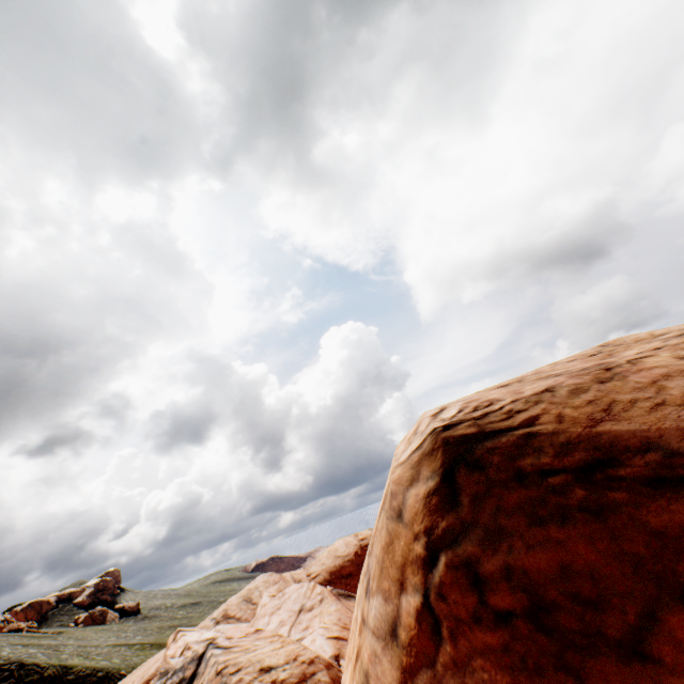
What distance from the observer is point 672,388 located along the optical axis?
4.27 meters

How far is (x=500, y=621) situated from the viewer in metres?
2.95

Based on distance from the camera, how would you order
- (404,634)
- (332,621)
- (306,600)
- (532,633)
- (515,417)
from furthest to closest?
(306,600)
(332,621)
(515,417)
(404,634)
(532,633)

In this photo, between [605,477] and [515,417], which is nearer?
[605,477]

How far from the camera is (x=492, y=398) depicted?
5426 millimetres

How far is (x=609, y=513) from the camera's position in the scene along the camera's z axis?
2953mm

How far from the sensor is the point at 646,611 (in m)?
2.54

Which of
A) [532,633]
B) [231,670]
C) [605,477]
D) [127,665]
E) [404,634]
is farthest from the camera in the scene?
[127,665]

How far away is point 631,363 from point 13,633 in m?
98.7

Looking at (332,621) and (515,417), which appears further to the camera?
(332,621)

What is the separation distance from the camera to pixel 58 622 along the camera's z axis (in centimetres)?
7606

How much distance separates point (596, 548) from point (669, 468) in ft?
3.43

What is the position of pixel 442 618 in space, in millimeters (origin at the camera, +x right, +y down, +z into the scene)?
(968, 2647, 3277)

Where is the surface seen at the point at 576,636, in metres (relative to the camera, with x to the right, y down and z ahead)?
(1.83, 2.30, 2.67)

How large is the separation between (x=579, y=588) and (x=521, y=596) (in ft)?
1.53

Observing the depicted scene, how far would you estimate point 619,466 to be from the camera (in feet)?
10.6

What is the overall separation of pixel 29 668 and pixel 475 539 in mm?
45496

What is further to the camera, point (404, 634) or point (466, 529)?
point (404, 634)

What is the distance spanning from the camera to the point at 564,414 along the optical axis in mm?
4102

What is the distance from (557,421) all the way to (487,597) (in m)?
2.02

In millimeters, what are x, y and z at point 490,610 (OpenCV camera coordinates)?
(1305, 2370, 3016)

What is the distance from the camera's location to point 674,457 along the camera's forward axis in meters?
3.16

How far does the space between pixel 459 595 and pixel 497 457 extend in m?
1.35
